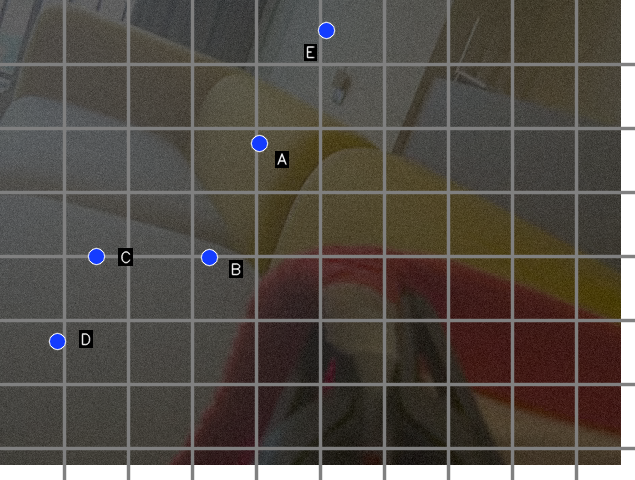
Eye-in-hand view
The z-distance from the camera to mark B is 1.34 metres.
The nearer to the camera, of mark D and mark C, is mark D.
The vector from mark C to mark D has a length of 0.30 metres.
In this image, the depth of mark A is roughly 1.71 metres.
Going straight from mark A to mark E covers 0.89 metres.
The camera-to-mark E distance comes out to 2.41 metres.
